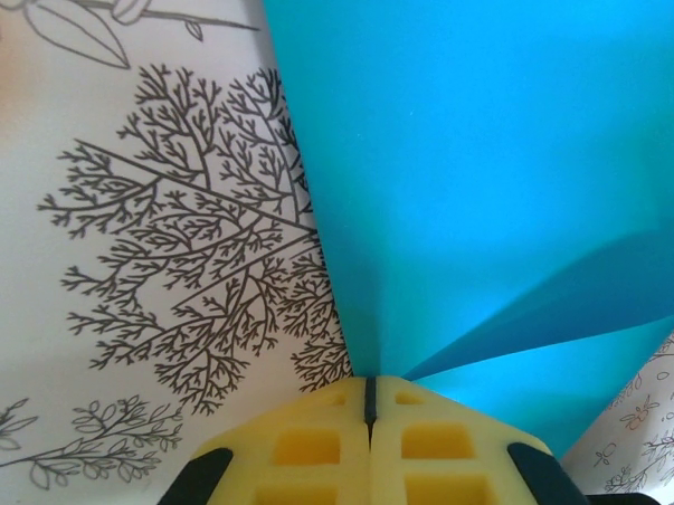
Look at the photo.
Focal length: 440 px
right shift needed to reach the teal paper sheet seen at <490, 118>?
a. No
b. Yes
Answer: b
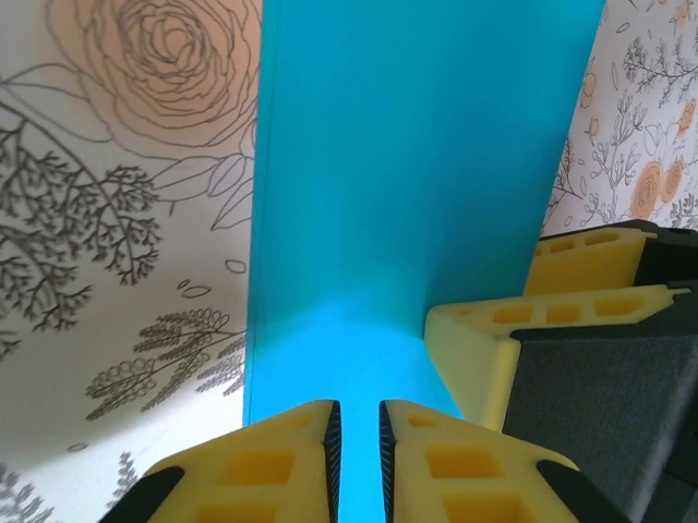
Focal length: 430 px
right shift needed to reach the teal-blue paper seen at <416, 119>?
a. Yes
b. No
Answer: a
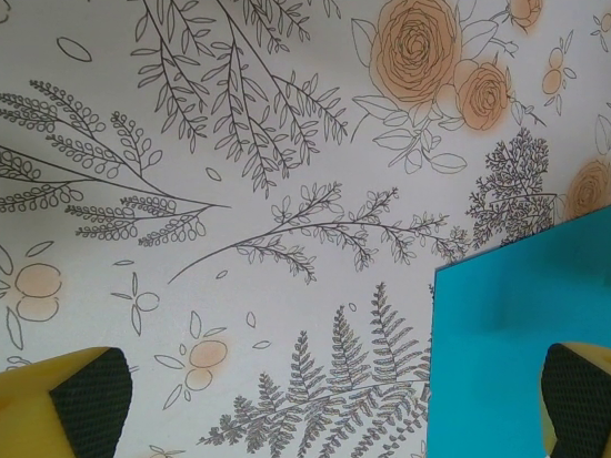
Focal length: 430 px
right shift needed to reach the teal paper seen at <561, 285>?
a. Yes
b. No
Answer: a
